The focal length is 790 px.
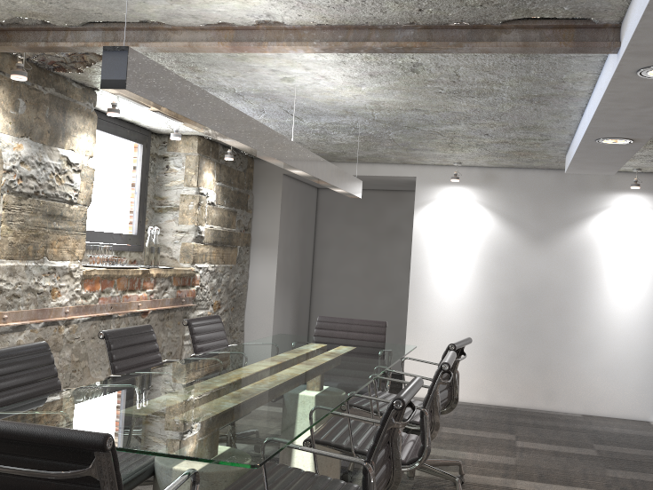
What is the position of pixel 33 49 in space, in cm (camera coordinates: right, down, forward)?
(-129, -86, 348)

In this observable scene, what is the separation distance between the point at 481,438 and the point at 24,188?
3.54 meters

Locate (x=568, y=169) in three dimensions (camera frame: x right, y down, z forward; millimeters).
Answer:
(1817, -571, 5920)

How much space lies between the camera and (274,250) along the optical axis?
7612 millimetres

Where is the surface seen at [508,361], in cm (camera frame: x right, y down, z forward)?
(164, 105, 706)

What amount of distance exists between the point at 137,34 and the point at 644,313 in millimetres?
5172

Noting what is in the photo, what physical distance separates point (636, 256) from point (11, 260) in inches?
202

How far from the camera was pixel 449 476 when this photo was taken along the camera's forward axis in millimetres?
4065

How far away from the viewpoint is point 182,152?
6.39 metres

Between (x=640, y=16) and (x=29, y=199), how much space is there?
10.3ft

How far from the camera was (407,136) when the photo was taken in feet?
18.8

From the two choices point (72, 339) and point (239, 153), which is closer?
point (72, 339)

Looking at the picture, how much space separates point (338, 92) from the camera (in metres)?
4.39

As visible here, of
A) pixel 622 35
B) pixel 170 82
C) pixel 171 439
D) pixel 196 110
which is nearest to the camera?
pixel 171 439

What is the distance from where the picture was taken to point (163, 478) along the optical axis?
2.67 metres

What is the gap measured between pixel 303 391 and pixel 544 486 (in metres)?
2.15

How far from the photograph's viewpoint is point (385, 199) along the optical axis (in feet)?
28.7

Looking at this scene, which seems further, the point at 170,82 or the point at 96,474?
the point at 170,82

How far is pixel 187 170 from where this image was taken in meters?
6.36

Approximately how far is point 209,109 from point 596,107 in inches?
79.2

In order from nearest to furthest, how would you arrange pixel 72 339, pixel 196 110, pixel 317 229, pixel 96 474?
1. pixel 96 474
2. pixel 196 110
3. pixel 72 339
4. pixel 317 229

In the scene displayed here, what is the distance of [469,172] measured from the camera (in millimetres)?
7196
